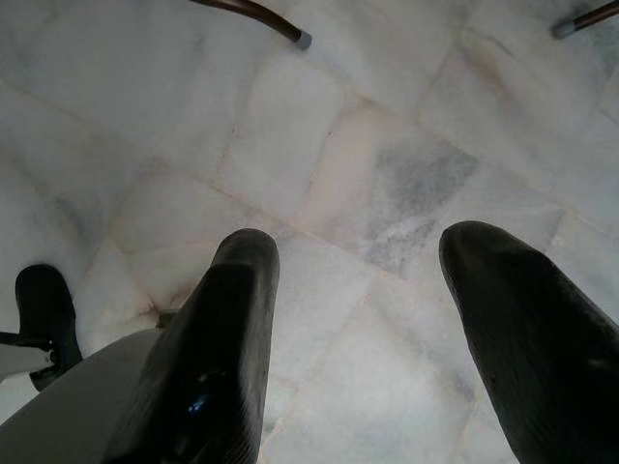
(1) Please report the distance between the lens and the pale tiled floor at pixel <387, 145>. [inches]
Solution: about 25.8 inches
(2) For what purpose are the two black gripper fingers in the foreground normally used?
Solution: They are normally used for grasping and holding objects.
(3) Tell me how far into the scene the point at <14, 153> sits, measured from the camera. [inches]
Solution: about 23.4 inches
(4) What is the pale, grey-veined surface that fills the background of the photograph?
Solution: It is a floor with a marble-like appearance.
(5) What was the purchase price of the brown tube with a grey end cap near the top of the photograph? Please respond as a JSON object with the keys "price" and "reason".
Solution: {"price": null, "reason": "The purchase price cannot be determined from the photograph."}
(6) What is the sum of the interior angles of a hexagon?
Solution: The interior angles of a hexagon sum to 720 degrees.
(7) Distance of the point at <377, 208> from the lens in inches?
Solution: about 25.6 inches
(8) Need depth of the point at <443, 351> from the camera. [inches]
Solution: about 25.7 inches
